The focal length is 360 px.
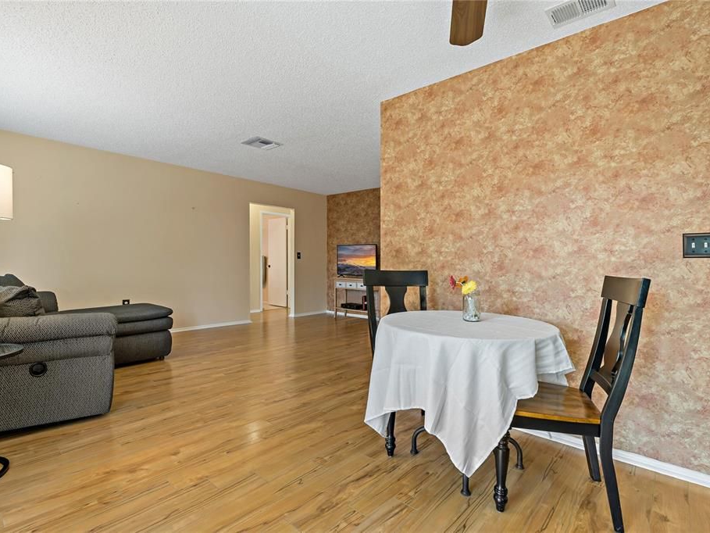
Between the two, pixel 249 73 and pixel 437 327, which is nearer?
pixel 437 327

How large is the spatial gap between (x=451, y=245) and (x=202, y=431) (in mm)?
2138

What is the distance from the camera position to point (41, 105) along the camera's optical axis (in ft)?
11.6

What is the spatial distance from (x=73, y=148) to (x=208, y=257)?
2.21m

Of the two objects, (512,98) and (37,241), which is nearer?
(512,98)

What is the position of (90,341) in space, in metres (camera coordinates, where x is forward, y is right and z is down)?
(2.56, -1.79, 0.51)

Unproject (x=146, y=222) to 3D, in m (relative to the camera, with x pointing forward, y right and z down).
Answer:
(5.39, -2.99, -0.64)

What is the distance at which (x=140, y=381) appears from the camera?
3391mm

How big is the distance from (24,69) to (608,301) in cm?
420

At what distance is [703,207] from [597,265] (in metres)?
0.55

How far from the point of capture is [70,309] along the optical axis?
467 centimetres

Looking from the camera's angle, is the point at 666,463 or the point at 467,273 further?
the point at 467,273

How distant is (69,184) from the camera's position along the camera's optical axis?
4.71 meters

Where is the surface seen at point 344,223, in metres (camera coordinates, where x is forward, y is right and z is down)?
(7.73, -0.20, -0.90)

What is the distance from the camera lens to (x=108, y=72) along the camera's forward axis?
9.37ft

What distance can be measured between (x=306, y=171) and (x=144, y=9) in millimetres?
3770

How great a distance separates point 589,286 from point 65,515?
283 cm

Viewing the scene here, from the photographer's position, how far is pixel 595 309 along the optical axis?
208 centimetres

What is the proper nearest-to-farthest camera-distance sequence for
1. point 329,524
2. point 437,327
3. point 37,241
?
point 329,524
point 437,327
point 37,241

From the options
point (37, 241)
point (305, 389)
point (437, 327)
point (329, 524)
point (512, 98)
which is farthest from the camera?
point (37, 241)

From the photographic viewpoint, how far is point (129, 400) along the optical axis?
293 centimetres

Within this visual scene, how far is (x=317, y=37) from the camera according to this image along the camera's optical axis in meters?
2.35

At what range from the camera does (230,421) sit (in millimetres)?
2502
